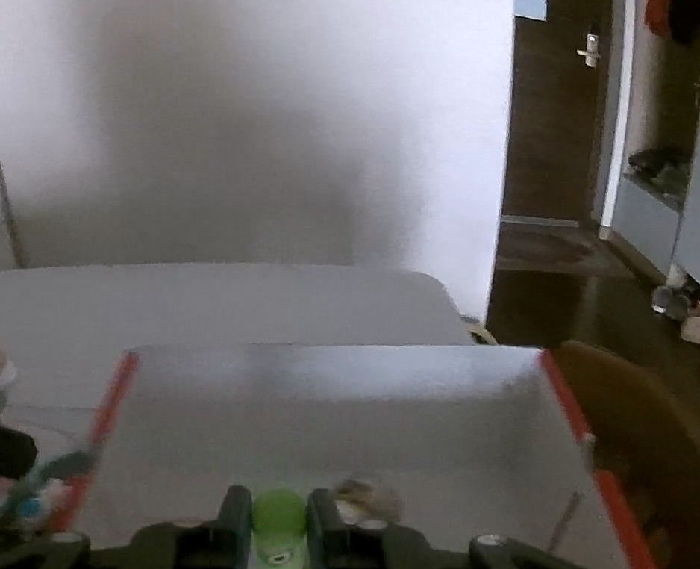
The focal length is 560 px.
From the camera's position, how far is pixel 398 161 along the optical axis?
4.178 feet

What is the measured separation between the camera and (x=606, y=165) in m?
2.625

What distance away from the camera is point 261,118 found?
3.932 feet

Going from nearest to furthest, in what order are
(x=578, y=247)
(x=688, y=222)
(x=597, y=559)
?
(x=597, y=559)
(x=688, y=222)
(x=578, y=247)

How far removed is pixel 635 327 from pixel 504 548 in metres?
2.230

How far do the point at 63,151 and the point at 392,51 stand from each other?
0.780 m

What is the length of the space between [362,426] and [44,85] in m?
1.147

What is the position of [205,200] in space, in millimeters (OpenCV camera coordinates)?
(-332, -202, 1267)

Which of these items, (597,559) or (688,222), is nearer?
(597,559)

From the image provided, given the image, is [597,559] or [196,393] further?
[196,393]

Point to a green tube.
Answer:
(278, 544)

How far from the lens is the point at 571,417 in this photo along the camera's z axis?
29.7 centimetres

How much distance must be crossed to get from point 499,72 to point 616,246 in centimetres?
179.5

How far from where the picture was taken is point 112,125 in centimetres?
115.9

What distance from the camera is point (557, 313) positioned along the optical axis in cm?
207.7

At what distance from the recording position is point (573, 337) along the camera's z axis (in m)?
1.926

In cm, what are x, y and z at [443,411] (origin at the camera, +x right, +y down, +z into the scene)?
(6.7, 8.8, 38.2)

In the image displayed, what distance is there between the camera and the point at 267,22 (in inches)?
43.51
